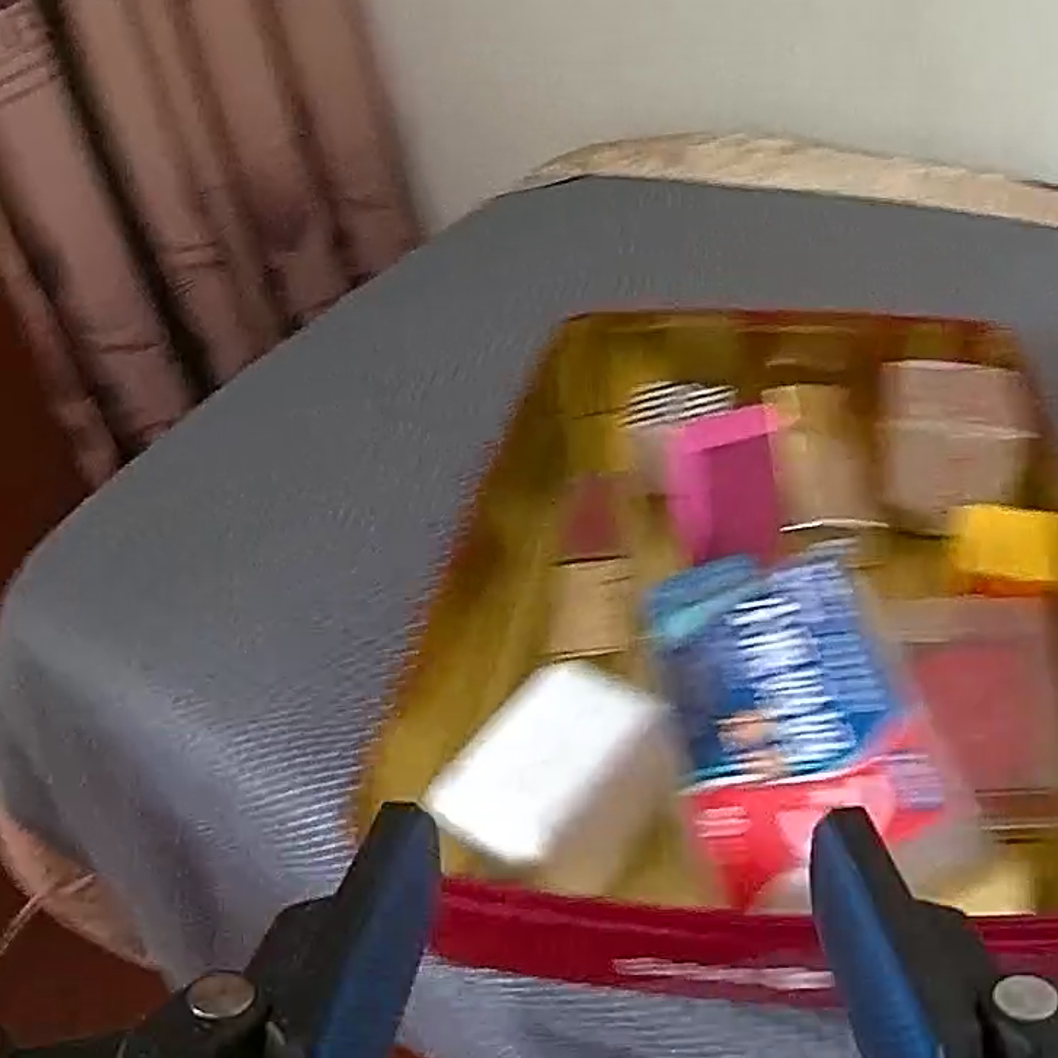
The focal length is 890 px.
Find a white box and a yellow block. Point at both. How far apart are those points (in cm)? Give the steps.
White box: pixel (545, 795), depth ~ 19.3 cm
Yellow block: pixel (1017, 546), depth ~ 25.5 cm
Gap across the image ~ 15.0 cm
Depth gap = 25.5 - 19.3 = 6.2 cm
Distance = sqrt(gap across the image**2 + depth gap**2) = sqrt(15.0**2 + 6.2**2) = 16.2 cm
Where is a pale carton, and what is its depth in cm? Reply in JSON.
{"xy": [952, 437], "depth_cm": 28.2}
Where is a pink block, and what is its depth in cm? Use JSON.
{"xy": [726, 480], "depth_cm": 26.8}
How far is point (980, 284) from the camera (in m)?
0.45
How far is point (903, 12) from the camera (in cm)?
54.1
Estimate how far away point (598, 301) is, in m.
0.47
